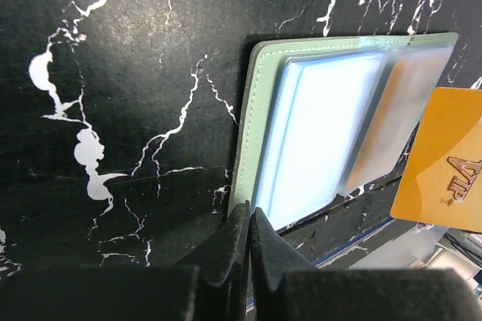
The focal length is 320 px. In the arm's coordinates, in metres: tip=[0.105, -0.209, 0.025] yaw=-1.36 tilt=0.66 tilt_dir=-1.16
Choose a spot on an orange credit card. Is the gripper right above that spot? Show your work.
Orange credit card: pixel (458, 184)
Spot straight below the gripper: (241, 202)
Error right in the picture: about 0.093 m
Error up in the picture: about 0.003 m
Picture right, in the arm's axes = (cos(yaw), sin(yaw)) = (cos(-1.36), sin(-1.36)) = (0.209, -0.978)
Picture up, in the arm's axes = (-sin(yaw), cos(yaw)) = (0.978, 0.209)
Move = error right * picture right + error up * picture up = 0.093 * (0.209, -0.978) + 0.003 * (0.978, 0.209) = (0.022, -0.090) m
Goal = tip + move = (0.105, -0.209) + (0.022, -0.090) = (0.127, -0.299) m
Distance to move = sqrt(0.022^2 + (-0.090)^2) = 0.093 m
Lined up (within 0.02 m)? 0.093 >= 0.02, so no
